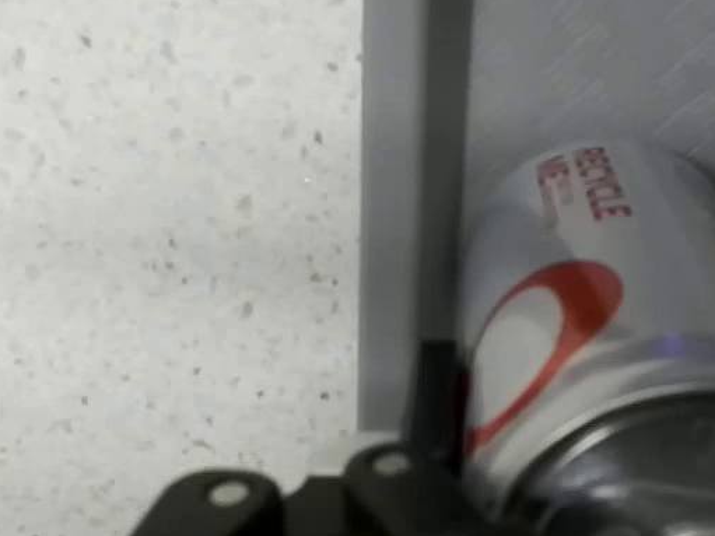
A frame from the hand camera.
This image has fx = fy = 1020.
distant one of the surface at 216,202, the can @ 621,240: the surface at 216,202
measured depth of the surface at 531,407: 12.8 cm
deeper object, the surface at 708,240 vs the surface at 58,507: the surface at 58,507
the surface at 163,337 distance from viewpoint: 23.4 cm
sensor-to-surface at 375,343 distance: 21.0 cm
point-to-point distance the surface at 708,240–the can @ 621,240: 1.4 cm
